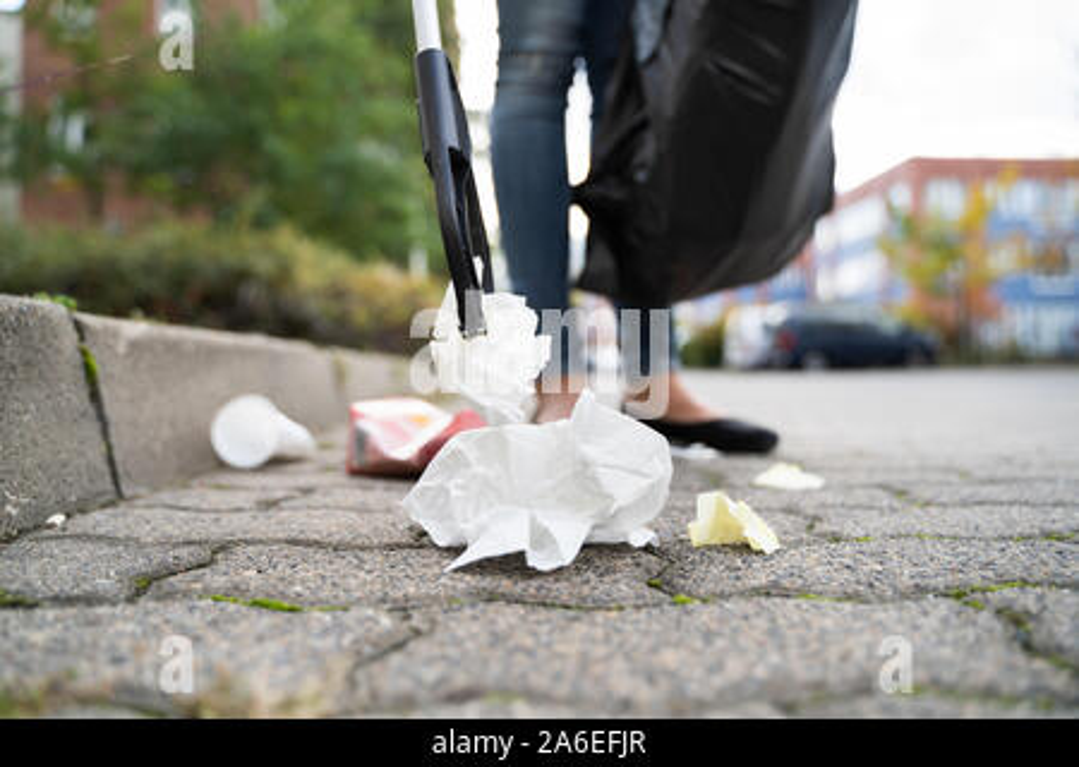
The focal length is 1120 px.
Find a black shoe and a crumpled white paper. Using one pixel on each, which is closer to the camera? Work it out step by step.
Black shoe: pixel (718, 435), depth ≈ 118.7 cm
Crumpled white paper: pixel (545, 487), depth ≈ 70.0 cm
Comparison: 70.0 < 118.7
Closer to the camera: crumpled white paper
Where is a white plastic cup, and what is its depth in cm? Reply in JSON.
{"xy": [257, 432], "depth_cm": 112.5}
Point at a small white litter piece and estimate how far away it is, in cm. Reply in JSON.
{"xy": [490, 355], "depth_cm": 73.0}
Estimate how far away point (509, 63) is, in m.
0.946
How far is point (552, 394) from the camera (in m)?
0.941
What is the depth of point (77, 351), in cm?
85.3
